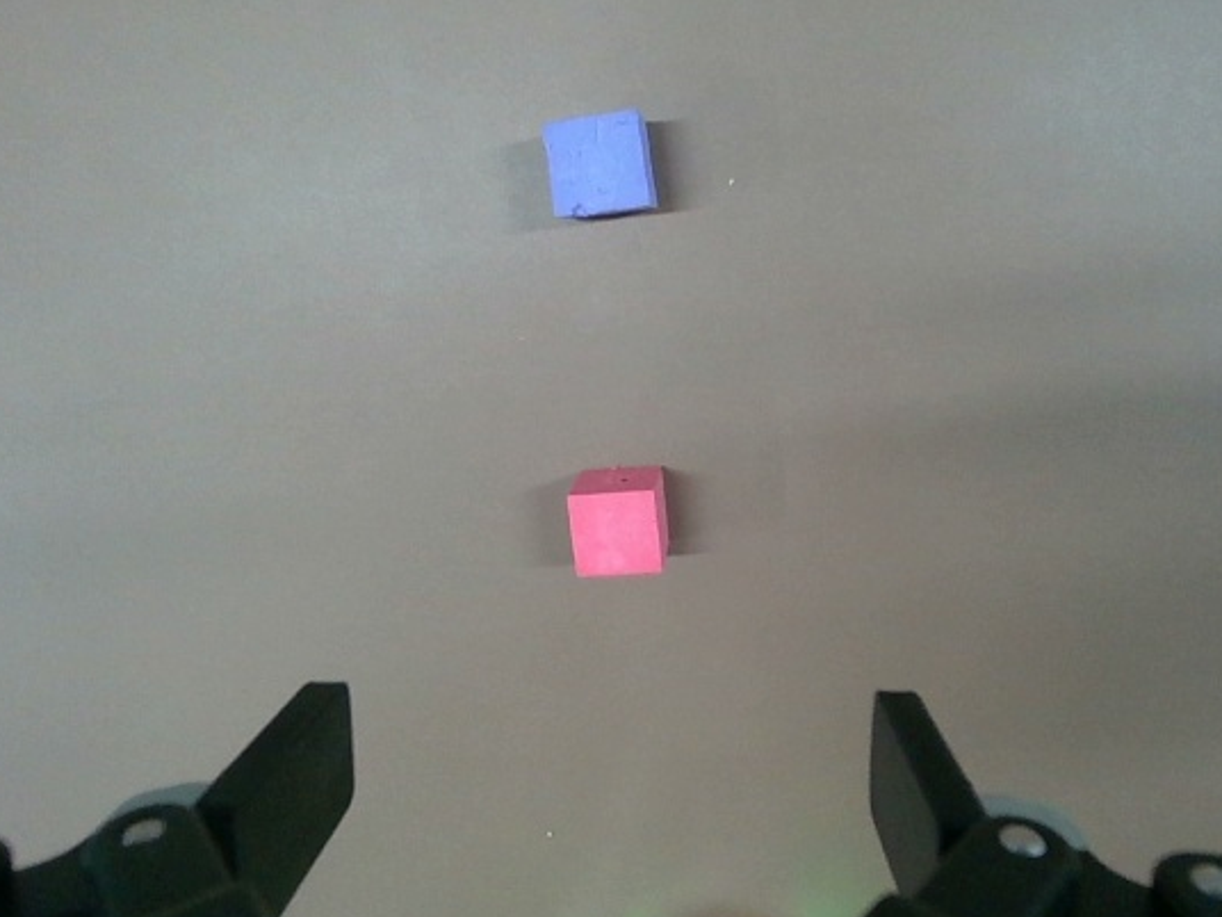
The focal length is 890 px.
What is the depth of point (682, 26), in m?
0.586
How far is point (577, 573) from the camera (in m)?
0.666
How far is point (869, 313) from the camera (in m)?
0.615
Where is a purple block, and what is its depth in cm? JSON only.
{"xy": [598, 156], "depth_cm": 55.2}
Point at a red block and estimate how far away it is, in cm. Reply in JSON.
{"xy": [618, 505], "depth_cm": 59.5}
